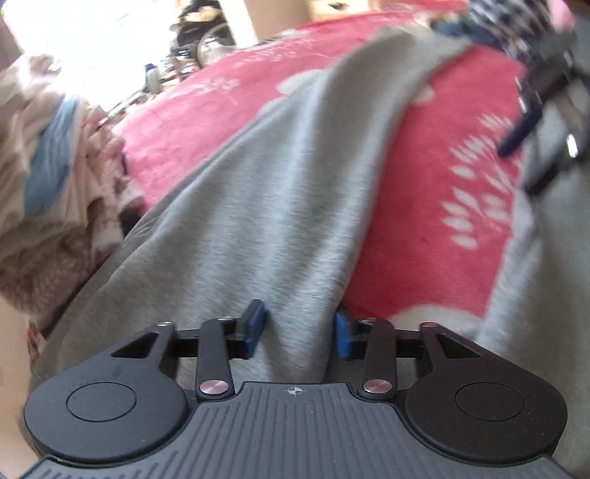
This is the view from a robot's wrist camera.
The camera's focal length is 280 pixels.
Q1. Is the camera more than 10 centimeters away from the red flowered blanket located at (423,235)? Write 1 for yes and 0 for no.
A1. 1

